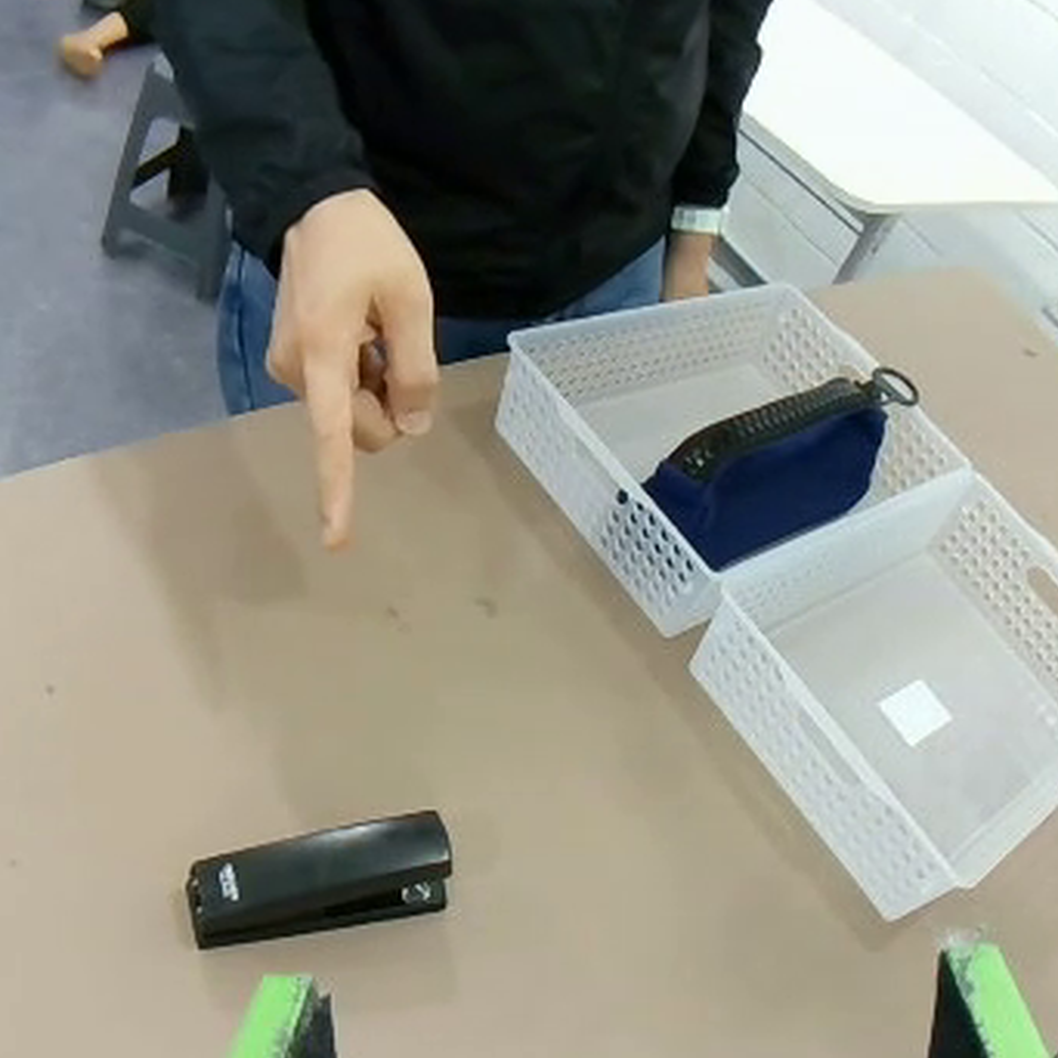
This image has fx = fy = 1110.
To separate the black stapler from the dark navy pouch by inserting the gripper between them, on which side of the black stapler does it enter in the image, right or left?
=> right
If this scene were split into depth-ordered layers for compositing, would the layer for the dark navy pouch sit below the layer for the black stapler?
=> yes
If the camera image were flipped horizontally, on which side of the black stapler would the dark navy pouch appear, left or right?
=> left
If a grayscale depth render shows close things white and distant things black, which would be whiter, the black stapler or the dark navy pouch?
=> the black stapler
